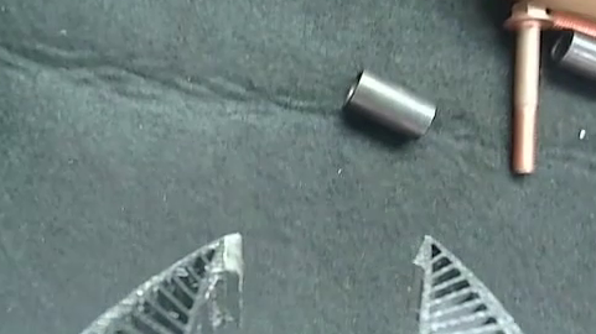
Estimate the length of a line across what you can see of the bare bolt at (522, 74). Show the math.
Real span ≈ 7.0 cm
Opposite edges: (512, 168), (530, 4)
Span in pixels = sqrt((530 - 512)^2 + (168 - 4)^2) = 165 px
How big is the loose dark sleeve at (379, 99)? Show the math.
Real span ≈ 3.5 cm
Opposite edges: (350, 86), (430, 124)
Span in pixels = sqrt((430 - 350)^2 + (124 - 86)^2) = 89 px
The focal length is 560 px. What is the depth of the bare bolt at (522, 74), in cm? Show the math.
Distance from the camera = focal length * real span / span in pixels = 560 * 7.0 / 165 = 23.8 cm
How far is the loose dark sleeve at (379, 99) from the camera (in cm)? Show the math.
Distance from the camera = focal length * real span / span in pixels = 560 * 3.5 / 89 = 22.0 cm
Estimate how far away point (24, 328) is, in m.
0.204
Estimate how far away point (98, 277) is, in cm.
21.0
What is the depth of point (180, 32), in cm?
22.6
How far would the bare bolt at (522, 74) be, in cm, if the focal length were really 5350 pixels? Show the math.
Distance from the camera = focal length * real span / span in pixels = 5350 * 7.0 / 165 = 227.0 cm
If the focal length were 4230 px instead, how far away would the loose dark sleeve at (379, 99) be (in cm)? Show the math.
Distance from the camera = focal length * real span / span in pixels = 4230 * 3.5 / 89 = 166.3 cm
